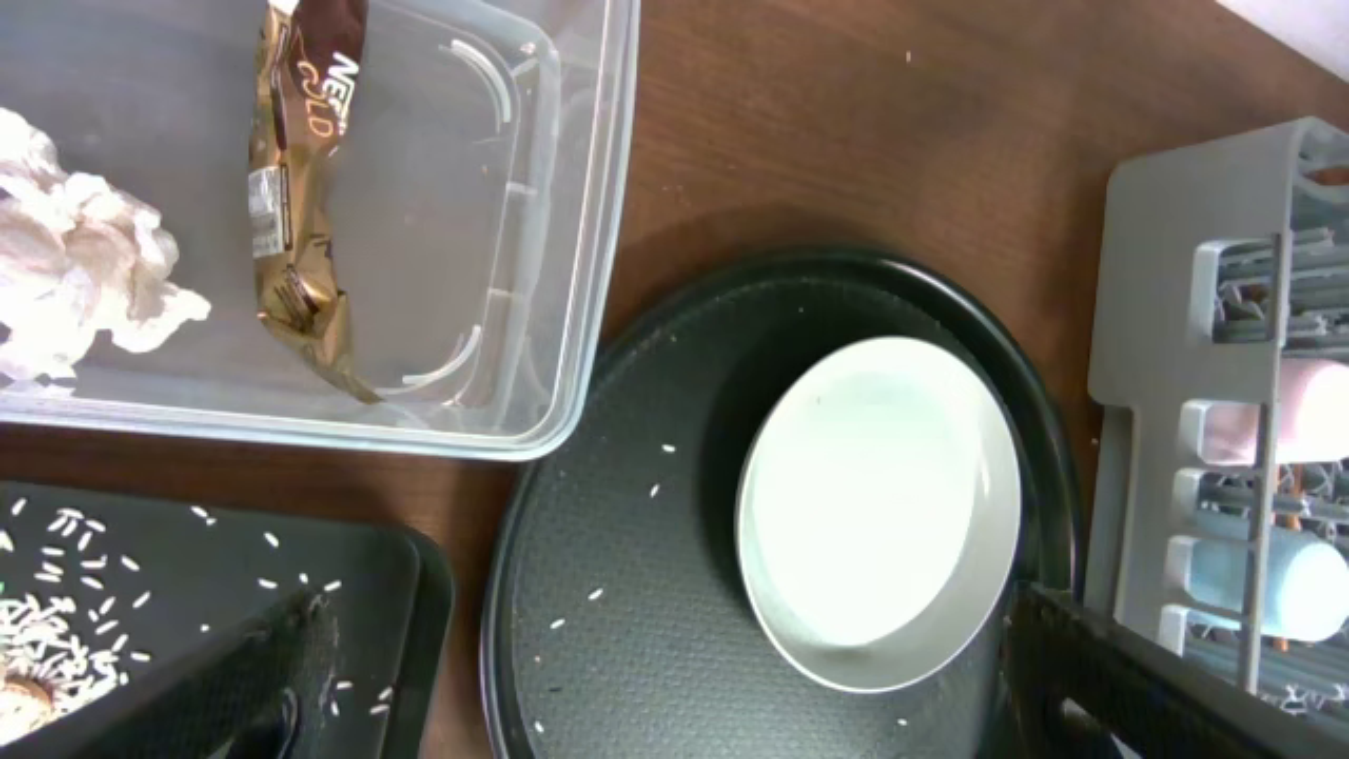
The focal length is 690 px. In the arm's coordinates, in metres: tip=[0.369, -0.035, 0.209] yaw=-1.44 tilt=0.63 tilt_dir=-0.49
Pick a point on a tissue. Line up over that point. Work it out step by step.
Tissue: pixel (87, 245)
Where the gripper would land: (476, 474)
Gap right in the image ≈ -0.123 m
Gap up in the image ≈ 0.078 m
Image right, in the arm's axes = (cos(yaw), sin(yaw)) = (cos(-1.44), sin(-1.44)) = (0.130, -0.991)
Image up, in the arm's axes = (-sin(yaw), cos(yaw)) = (0.991, 0.130)
Move = gap right × image right + gap up × image up = -0.123 × (0.130, -0.991) + 0.078 × (0.991, 0.130) = (0.061, 0.132) m
New position = tip + move = (0.369, -0.035) + (0.061, 0.132) = (0.430, 0.097) m
Distance to move = √(0.061² + 0.132²) = 0.145 m
Lined up to begin with (within 0.02 m)? 0.145 ≥ 0.02, so no
